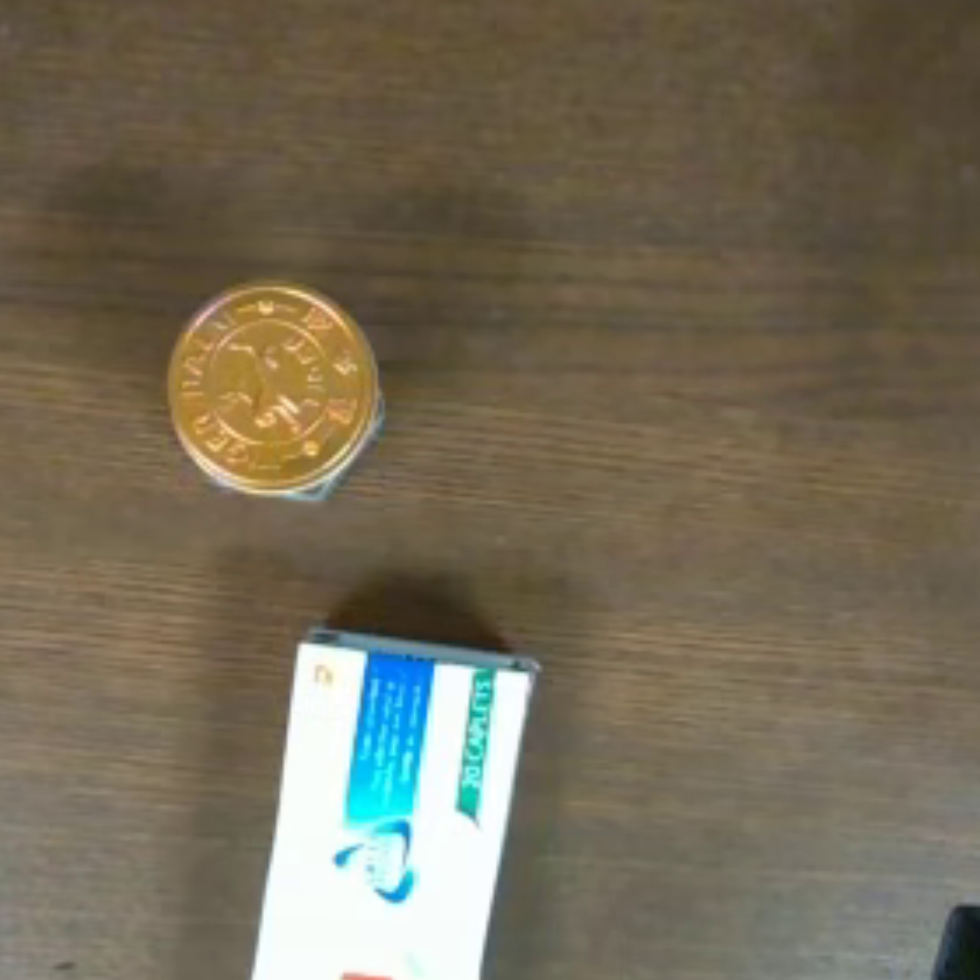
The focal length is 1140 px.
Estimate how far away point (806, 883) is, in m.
0.269
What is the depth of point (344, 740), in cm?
22.9
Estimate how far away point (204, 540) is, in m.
0.264
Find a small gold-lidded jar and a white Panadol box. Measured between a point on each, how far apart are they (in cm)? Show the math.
Small gold-lidded jar: pixel (281, 386), depth: about 21.3 cm
White Panadol box: pixel (386, 939), depth: about 23.1 cm
Gap in the image plane: about 11.1 cm
Depth gap = 23.1 - 21.3 = 1.8 cm
Straight-line distance = sqrt(gap in the image plane^2 + depth gap^2) = sqrt(11.1^2 + 1.8^2) = 11.2 cm
